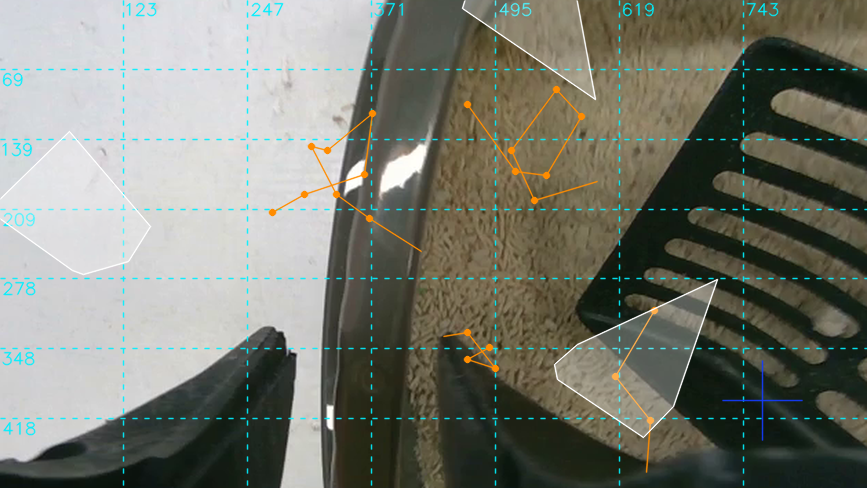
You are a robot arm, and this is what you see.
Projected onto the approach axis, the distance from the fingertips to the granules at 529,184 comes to 7.7 cm.
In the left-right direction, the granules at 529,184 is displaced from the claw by 5.7 cm to the right.
